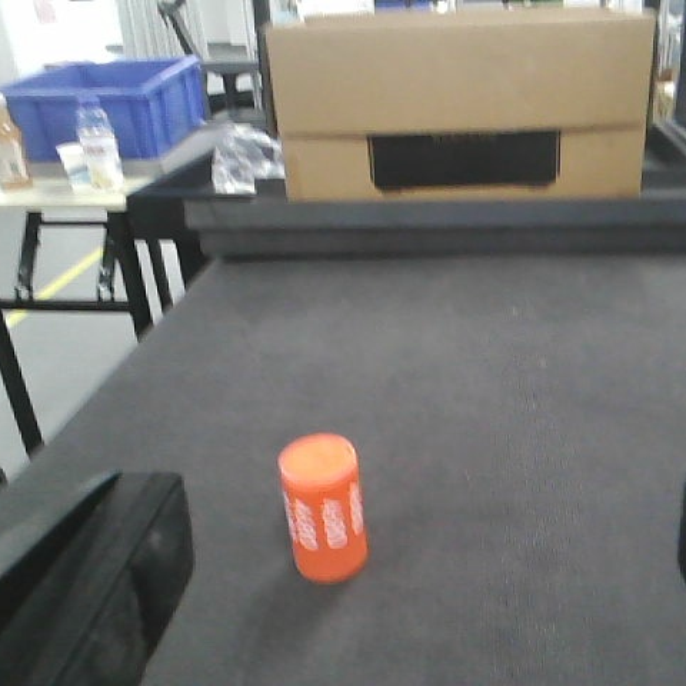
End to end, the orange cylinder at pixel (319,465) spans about 9.2 centimetres.
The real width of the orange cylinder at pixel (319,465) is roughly 4.6 centimetres.
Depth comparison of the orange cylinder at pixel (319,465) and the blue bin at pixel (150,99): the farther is the blue bin.
